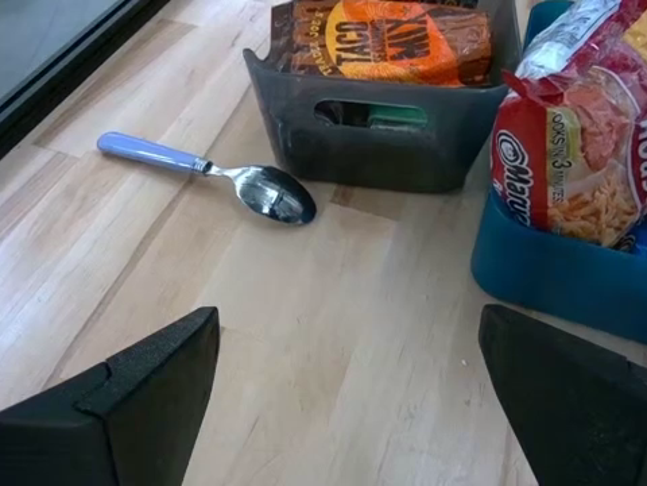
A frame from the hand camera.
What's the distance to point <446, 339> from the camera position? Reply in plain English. Point <446, 339> appears at a camera distance of 218 mm.
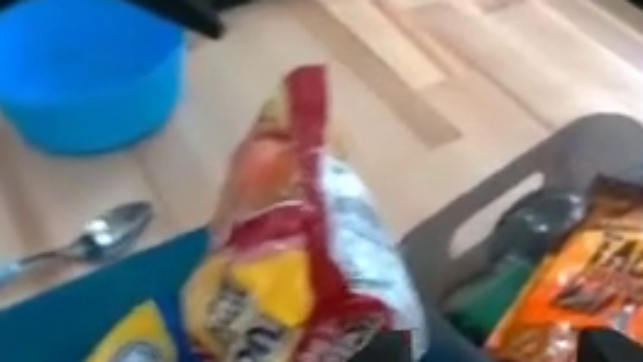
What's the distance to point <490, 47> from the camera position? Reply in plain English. Point <490, 47> appears at a camera distance of 518 mm.
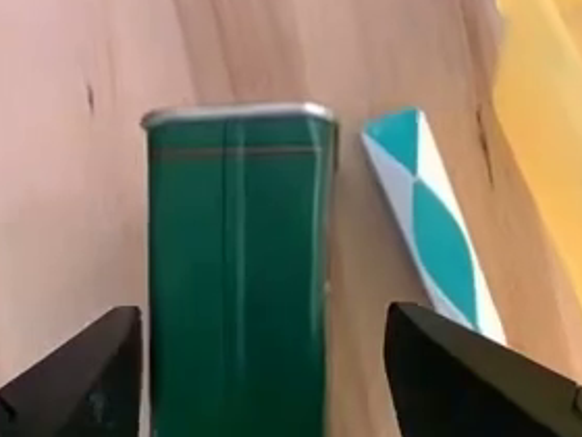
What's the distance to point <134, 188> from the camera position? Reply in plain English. Point <134, 188> appears at a camera distance of 166 mm.
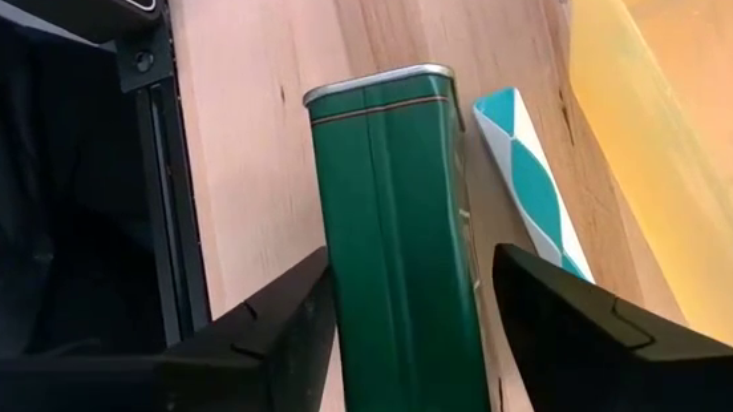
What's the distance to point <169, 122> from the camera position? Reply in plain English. Point <169, 122> appears at a camera distance of 170 mm.
